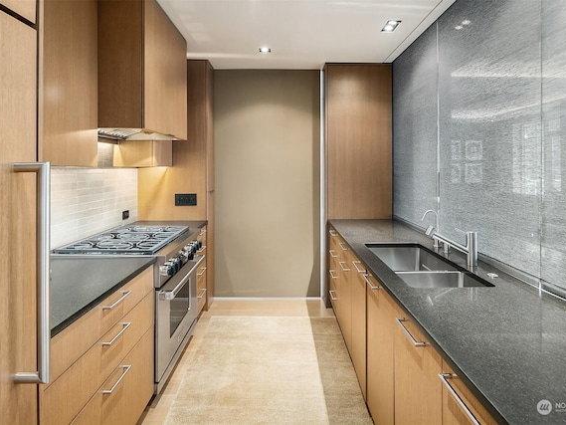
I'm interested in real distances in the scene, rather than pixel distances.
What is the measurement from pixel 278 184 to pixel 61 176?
249 cm

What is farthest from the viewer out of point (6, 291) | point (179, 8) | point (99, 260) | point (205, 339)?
point (205, 339)

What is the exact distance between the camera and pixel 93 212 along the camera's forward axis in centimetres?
331

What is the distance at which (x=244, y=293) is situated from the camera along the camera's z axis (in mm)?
4990

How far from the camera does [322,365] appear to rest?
10.7 ft

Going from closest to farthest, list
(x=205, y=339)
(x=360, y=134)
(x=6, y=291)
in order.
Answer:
(x=6, y=291)
(x=205, y=339)
(x=360, y=134)

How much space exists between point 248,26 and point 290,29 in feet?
1.05

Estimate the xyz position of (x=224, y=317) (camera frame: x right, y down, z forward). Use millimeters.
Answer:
(-561, 1001, 4395)

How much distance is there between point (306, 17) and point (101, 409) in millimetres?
2660

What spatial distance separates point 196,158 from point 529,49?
10.1 feet

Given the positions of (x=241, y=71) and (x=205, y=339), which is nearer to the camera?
(x=205, y=339)

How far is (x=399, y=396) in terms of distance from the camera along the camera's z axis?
1780 mm

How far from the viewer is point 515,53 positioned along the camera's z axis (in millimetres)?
2084

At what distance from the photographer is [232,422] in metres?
2.51

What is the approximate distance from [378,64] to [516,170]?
272cm

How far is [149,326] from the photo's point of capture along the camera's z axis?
2588mm

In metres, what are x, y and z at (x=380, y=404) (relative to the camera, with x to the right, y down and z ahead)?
(0.46, 0.90, 2.15)

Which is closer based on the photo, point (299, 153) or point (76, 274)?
point (76, 274)

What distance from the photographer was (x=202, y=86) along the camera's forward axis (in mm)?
4365

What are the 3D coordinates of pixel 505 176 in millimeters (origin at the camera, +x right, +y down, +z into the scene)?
(1082, -174, 2199)

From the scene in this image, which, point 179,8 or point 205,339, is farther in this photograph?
point 205,339

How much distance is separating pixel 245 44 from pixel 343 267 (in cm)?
201

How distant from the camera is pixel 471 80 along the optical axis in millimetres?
2587
